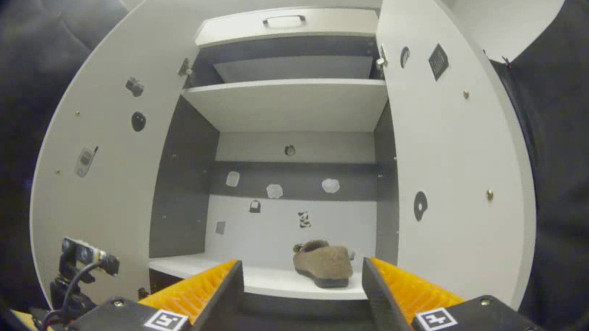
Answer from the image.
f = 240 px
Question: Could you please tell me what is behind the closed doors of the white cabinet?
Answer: The cabinet doors are actually open, not closed.

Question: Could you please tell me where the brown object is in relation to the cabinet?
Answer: It is resting on the bottom shelf inside the cabinet.

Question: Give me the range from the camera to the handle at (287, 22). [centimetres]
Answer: approximately 52.1 cm

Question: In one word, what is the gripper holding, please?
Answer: Nothing

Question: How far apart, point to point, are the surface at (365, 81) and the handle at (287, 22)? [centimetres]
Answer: approximately 29.7 cm

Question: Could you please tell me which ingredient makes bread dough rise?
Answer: Yeast

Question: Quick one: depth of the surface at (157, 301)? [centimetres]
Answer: approximately 7.8 cm

